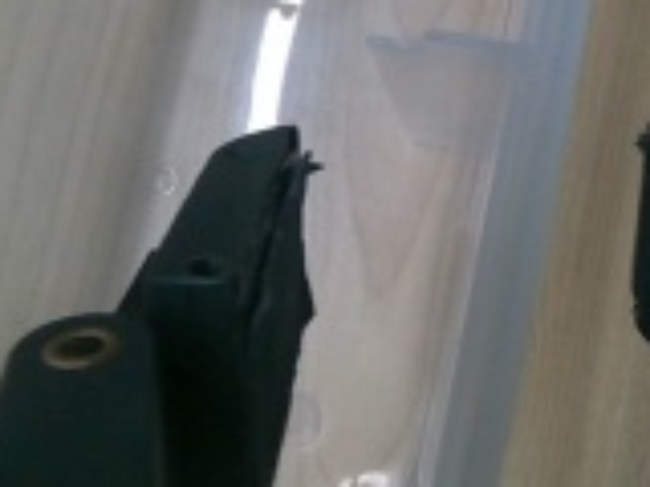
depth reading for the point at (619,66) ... 188 millimeters
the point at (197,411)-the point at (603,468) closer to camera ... the point at (197,411)
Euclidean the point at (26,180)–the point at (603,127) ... 131 millimeters
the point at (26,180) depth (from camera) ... 206 millimeters
